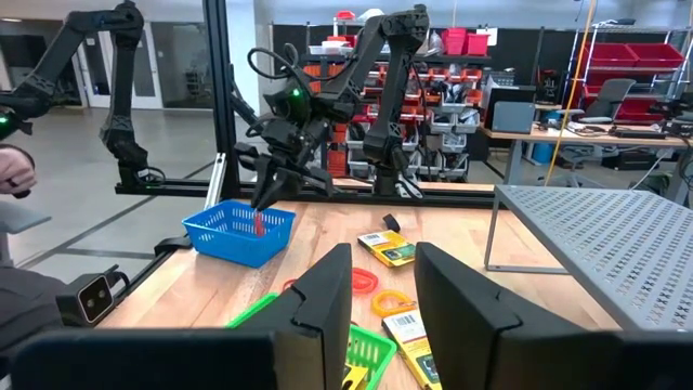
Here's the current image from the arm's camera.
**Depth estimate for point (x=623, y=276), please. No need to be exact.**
Around 29 cm.

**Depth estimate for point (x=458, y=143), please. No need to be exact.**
Around 235 cm.

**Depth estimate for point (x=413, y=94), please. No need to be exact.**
Around 232 cm.

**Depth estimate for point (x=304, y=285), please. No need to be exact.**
Around 7 cm.

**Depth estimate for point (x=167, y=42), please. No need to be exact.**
Around 472 cm.

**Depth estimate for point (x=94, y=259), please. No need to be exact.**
Around 208 cm.

